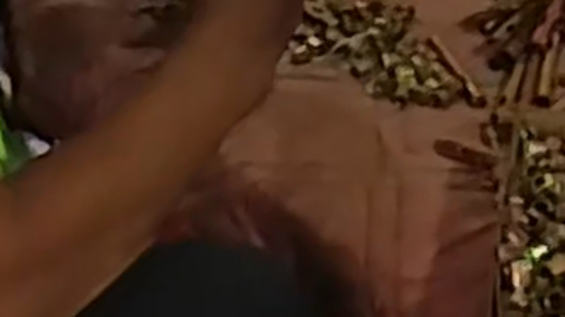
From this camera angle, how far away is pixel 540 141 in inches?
24.09

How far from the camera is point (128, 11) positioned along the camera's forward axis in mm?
846

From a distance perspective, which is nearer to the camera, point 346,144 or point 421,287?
point 421,287

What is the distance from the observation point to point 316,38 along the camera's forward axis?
0.812 m

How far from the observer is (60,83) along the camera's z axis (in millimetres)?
846

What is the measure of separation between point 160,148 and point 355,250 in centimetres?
14.7

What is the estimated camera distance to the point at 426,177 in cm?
68.9

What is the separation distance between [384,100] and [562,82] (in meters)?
0.132

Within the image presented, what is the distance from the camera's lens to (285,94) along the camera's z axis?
2.515ft

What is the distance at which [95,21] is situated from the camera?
836mm

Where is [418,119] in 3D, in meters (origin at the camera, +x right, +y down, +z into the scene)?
(0.092, -0.026, 0.741)

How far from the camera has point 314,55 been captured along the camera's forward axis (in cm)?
79.9

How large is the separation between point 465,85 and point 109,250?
0.320 meters

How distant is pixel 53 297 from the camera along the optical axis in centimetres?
51.0

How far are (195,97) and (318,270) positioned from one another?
143 mm

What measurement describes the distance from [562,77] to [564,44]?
3.6 centimetres

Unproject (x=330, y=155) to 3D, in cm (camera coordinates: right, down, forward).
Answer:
(3.1, -0.2, 71.4)

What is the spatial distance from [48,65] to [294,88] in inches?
8.04

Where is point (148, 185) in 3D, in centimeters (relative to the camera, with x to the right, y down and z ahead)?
(-6.6, 1.3, 54.8)
